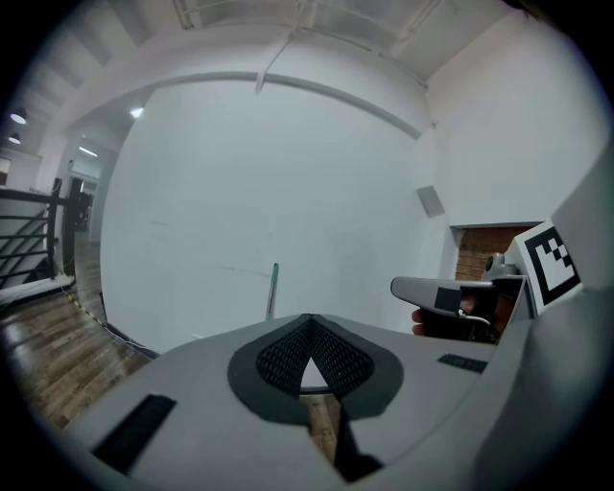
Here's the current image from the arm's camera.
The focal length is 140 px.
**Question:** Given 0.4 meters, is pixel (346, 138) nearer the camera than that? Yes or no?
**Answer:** no

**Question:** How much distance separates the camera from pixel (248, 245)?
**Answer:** 0.68 meters

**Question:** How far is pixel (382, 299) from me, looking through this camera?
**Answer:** 0.83 meters

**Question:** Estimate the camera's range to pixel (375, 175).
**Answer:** 0.78 meters

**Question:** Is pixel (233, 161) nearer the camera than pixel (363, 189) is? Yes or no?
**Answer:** yes

